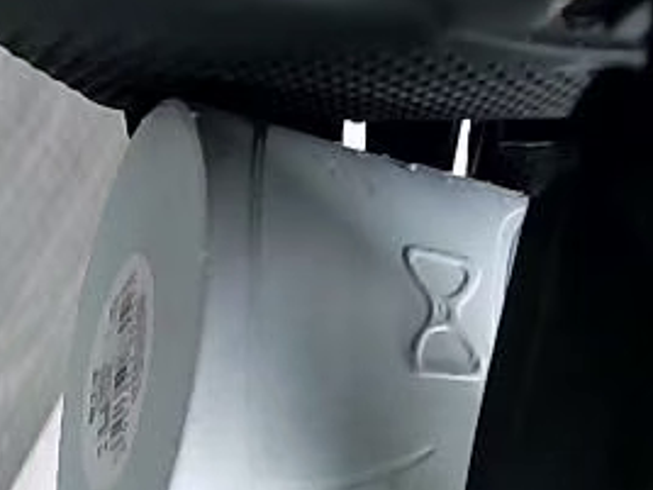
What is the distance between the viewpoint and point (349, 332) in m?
0.074

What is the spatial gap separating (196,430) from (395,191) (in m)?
0.035

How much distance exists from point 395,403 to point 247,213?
0.082 ft

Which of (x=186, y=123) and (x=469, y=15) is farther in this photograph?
(x=186, y=123)

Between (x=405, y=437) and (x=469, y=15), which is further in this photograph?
(x=405, y=437)

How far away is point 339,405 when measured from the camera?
7.2cm

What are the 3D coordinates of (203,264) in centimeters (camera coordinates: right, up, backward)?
(-1.2, -0.2, -7.0)

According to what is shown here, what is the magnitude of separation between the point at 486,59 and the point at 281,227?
1.01 inches

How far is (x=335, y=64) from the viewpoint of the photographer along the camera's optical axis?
71mm

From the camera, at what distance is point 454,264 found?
80mm

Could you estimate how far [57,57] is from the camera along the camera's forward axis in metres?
0.073

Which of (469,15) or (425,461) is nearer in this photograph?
(469,15)

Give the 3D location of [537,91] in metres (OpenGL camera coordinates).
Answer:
(0.019, 0.014, -0.068)

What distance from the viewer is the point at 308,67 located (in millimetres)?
72

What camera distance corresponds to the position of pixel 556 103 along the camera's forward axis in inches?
2.77

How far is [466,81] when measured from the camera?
0.229 feet
